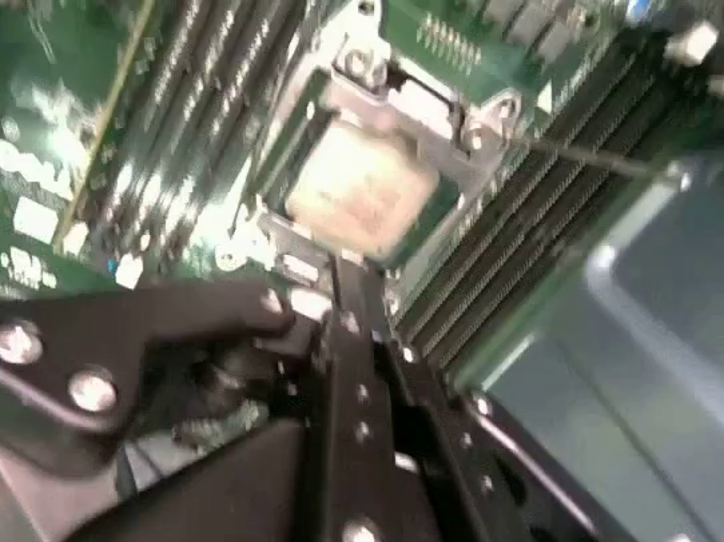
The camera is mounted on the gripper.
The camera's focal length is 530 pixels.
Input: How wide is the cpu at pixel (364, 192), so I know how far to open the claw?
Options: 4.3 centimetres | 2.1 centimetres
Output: 4.3 centimetres
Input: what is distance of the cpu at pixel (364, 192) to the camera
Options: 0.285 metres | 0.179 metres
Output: 0.179 metres
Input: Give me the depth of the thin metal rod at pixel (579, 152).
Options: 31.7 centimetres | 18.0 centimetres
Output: 18.0 centimetres
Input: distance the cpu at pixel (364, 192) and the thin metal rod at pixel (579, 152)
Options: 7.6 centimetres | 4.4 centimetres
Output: 7.6 centimetres
